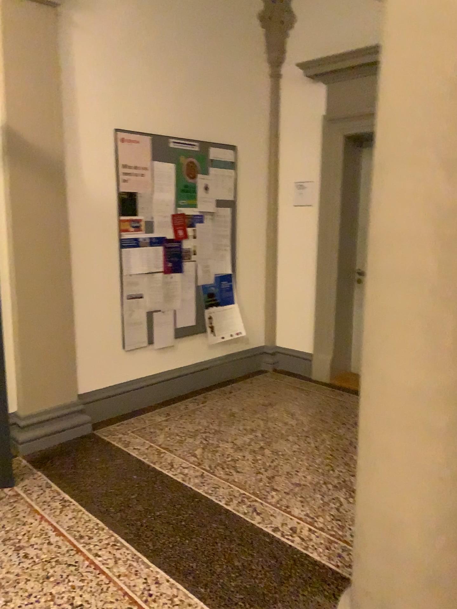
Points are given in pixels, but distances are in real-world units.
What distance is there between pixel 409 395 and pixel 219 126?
11.5 ft

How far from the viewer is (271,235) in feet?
15.9

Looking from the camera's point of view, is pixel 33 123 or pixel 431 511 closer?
pixel 431 511

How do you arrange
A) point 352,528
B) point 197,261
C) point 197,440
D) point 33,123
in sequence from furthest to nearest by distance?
point 197,261
point 197,440
point 33,123
point 352,528

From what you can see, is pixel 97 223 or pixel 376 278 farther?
pixel 97 223

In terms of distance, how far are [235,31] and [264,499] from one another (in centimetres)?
377

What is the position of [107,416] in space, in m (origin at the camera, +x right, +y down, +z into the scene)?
(-0.89, 0.88, 3.74)

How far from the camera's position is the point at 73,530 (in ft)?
7.90

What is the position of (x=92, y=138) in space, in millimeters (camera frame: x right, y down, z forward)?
(-936, -1112, 3521)

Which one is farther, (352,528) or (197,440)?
(197,440)

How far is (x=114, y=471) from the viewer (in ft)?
9.75

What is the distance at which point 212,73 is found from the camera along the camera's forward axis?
13.9 ft

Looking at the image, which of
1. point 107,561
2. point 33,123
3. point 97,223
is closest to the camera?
point 107,561

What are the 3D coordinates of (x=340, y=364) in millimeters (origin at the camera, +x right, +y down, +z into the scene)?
(1029, 604, 4621)

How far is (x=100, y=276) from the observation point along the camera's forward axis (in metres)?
3.69

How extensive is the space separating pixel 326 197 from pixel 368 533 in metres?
3.33

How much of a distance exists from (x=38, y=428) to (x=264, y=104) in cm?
335

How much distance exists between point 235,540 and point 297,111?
3.59 m

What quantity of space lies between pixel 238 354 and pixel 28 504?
247 cm

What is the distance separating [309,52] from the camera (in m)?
4.34

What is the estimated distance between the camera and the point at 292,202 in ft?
15.4

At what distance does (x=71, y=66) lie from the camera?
334cm

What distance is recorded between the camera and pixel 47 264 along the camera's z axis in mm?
3312
